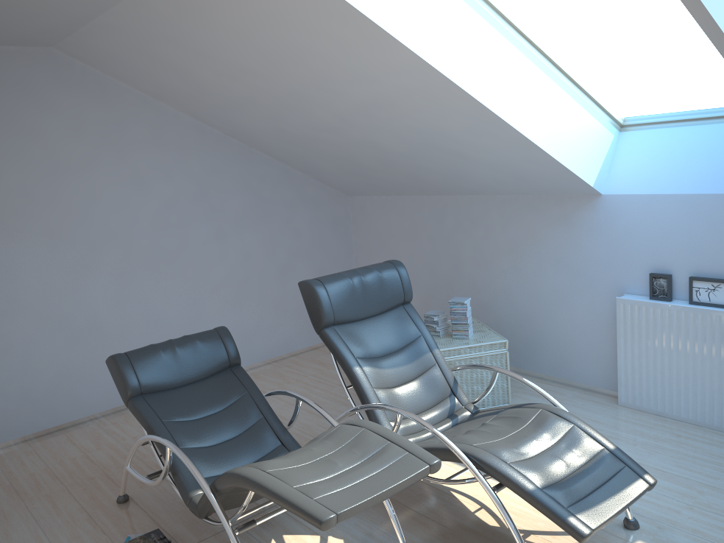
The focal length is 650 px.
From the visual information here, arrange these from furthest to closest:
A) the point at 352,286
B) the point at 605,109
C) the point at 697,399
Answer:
the point at 605,109, the point at 697,399, the point at 352,286

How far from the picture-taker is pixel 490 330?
5051 mm

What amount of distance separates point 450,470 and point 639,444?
1.21 meters

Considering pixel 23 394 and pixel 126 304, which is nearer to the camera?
pixel 23 394

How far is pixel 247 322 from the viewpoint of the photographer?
620 centimetres

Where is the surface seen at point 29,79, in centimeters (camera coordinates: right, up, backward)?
(-247, 142, -483)

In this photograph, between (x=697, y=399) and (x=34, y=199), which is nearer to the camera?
(x=697, y=399)

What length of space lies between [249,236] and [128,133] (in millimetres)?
1421

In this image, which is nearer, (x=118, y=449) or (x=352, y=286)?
(x=352, y=286)

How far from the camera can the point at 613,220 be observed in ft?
15.1

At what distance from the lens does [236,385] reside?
3.89 metres

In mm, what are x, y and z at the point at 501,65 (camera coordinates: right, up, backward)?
(816, 1203, -3819)

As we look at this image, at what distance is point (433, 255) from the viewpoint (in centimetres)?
604

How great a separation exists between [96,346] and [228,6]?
3.10 m

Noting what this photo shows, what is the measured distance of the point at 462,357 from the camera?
4732mm

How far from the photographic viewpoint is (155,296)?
560 cm

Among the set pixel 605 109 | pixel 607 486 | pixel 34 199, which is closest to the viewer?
pixel 607 486

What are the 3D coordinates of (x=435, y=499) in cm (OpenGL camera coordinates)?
(41, -128, -368)

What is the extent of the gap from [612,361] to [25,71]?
4.84 m

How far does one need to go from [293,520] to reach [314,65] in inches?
103

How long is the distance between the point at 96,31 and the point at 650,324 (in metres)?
4.20

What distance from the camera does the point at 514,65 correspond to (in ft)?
12.8

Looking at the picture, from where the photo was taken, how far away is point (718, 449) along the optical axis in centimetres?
395
